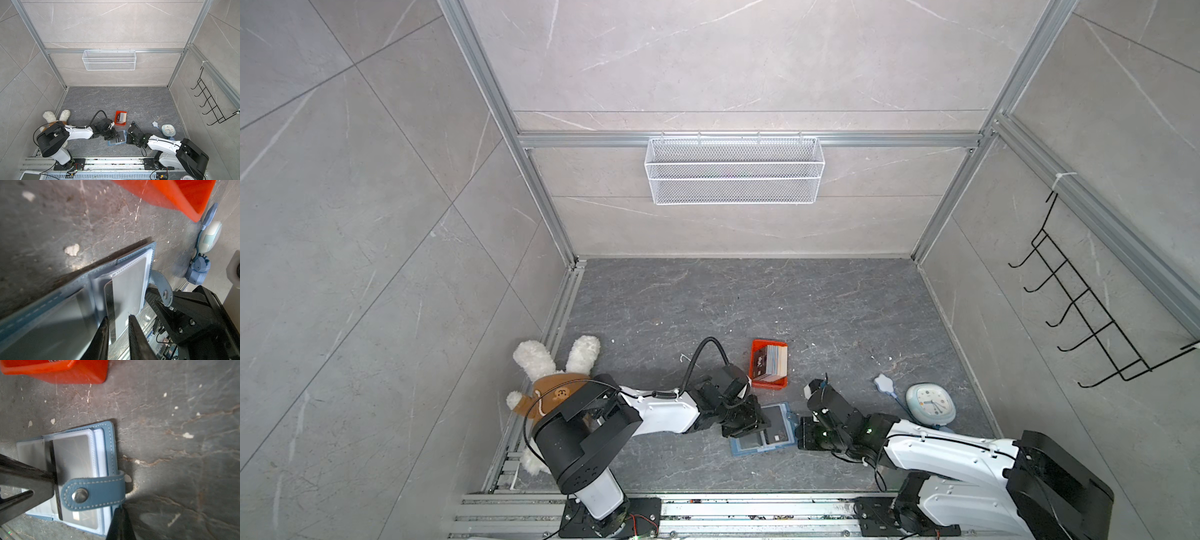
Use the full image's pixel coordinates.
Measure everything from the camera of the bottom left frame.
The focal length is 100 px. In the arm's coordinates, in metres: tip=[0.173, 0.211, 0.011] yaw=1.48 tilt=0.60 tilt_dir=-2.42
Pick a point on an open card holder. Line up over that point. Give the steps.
Open card holder: at (110, 444)
Going straight down, the gripper lands at: (122, 510)
Gap right in the image ≈ -0.006 m
Gap up in the image ≈ 0.059 m
Image right, in the arm's axes = (cos(yaw), sin(yaw)) = (cos(1.48), sin(1.48)) = (0.091, 0.996)
Image up, in the arm's axes = (-sin(yaw), cos(yaw)) = (-0.996, 0.091)
Move = gap right * image right + gap up * image up = -0.006 * (0.091, 0.996) + 0.059 * (-0.996, 0.091) = (-0.059, -0.001) m
Goal = tip + move = (0.173, 0.211) + (-0.059, -0.001) = (0.114, 0.210) m
Distance to move = sqrt((-0.059)^2 + (-0.001)^2) = 0.059 m
Lined up already (within 0.02 m)? 0.059 >= 0.02, so no
